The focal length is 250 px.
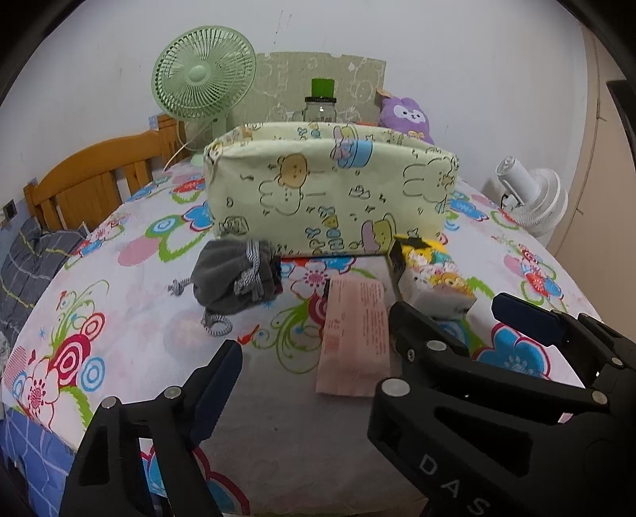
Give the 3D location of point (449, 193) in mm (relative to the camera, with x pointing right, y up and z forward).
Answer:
(108, 71, 177)

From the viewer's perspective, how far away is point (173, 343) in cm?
13.5

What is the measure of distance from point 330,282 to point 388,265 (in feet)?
0.195

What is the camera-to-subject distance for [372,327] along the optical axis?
0.471 feet

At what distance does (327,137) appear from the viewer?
0.266m

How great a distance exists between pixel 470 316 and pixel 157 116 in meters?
0.804

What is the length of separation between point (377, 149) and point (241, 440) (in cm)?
19.0

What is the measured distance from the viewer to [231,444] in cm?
9.4

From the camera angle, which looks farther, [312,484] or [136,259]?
[136,259]

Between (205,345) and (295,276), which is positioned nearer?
(205,345)

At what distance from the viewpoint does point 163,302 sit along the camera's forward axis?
161mm

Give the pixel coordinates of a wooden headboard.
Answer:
(99, 179)

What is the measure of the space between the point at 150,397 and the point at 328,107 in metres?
0.574

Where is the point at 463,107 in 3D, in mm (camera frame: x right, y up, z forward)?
(457, 545, 537)

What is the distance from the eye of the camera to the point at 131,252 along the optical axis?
0.210m

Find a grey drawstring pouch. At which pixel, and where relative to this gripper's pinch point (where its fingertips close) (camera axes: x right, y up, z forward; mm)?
[235,280], offset (-51, 33, 11)

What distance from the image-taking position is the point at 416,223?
0.191 m

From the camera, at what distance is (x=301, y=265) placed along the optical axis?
0.660ft

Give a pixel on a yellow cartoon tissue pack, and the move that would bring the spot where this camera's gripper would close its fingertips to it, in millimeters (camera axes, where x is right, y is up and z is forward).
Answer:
(435, 282), offset (77, 31, 21)

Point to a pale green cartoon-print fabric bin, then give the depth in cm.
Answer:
(330, 195), 16.7 cm

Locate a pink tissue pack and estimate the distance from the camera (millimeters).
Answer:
[356,338], 137 millimeters

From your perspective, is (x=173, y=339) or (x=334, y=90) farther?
(x=334, y=90)
